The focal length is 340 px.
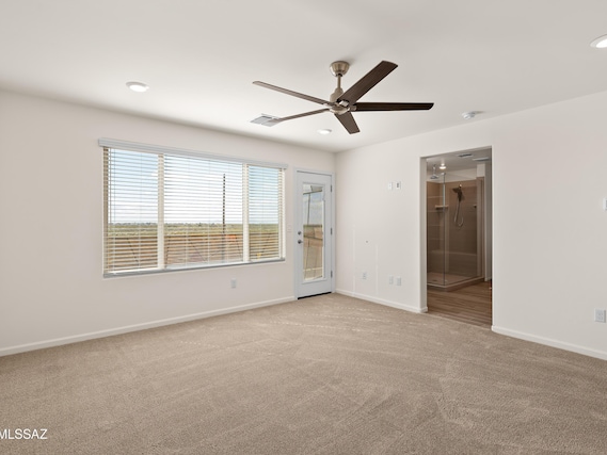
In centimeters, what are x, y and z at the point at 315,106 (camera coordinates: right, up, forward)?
(12, 128, 354)

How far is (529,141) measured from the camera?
3.69 meters

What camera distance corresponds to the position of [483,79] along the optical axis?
2.93 meters

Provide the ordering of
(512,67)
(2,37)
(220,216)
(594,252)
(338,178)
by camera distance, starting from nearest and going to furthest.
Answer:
(2,37) → (512,67) → (594,252) → (220,216) → (338,178)

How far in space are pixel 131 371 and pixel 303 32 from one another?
2.96 metres

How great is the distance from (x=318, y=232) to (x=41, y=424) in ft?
14.1

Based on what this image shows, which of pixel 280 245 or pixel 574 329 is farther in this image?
pixel 280 245

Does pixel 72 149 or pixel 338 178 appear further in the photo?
pixel 338 178

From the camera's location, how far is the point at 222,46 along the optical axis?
236cm

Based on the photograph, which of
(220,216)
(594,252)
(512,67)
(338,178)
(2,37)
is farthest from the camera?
(338,178)

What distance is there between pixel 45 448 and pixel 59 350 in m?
1.71

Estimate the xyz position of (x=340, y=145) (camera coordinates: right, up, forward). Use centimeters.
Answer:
(59, 130, 536)

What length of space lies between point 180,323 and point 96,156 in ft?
7.13

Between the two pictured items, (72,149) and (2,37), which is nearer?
(2,37)

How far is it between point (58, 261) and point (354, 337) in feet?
10.5

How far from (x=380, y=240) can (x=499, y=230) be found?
5.57 feet

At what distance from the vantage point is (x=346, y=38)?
227cm

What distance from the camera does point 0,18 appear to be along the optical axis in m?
2.01

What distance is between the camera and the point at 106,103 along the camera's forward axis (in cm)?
346

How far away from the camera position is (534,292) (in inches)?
144

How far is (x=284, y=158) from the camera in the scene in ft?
17.2

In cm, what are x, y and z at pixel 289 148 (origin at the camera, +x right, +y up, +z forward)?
(-22, 124, 530)

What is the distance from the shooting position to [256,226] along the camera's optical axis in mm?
5008
